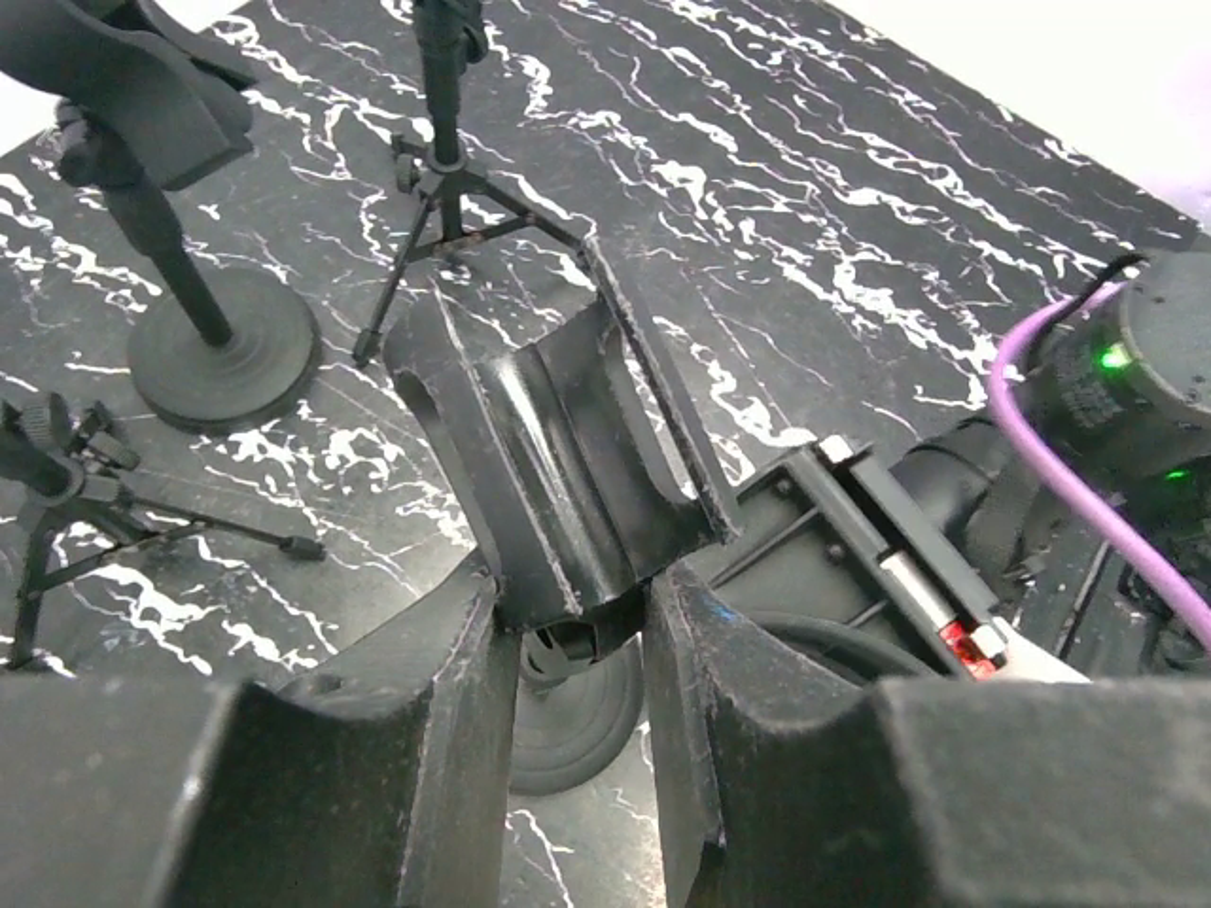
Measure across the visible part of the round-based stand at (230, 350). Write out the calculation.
Actual span ≈ 10.7 cm
Endpoints: (149, 405), (305, 302)
Span in the image = √((305 − 149)² + (405 − 302)²) = 187 px
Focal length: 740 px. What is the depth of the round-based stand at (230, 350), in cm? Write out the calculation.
Distance = focal length × actual span ÷ span in the image = 740 × 10.7 ÷ 187 = 42.3 cm
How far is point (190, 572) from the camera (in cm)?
40.1
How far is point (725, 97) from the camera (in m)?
0.59
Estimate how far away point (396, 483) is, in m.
0.43
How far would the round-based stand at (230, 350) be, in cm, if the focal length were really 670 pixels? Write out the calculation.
Distance = focal length × actual span ÷ span in the image = 670 × 10.7 ÷ 187 = 38.3 cm
